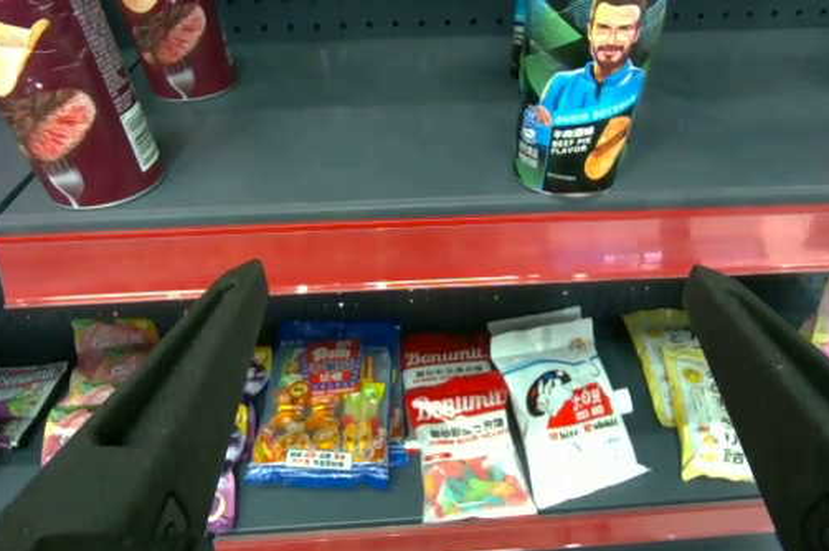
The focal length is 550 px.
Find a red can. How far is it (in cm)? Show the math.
Location: (177, 30)
Edges: (140, 56), (221, 32)
Size in pixels = √((221 - 140)² + (56 - 32)²) = 84 px
Actual size ≈ 6.0 cm
Depth = focal length · actual size / size in pixels = 550 · 6.0 / 84 = 39.3 cm
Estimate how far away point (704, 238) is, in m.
0.315
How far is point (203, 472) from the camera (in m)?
0.089
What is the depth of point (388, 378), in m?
0.686
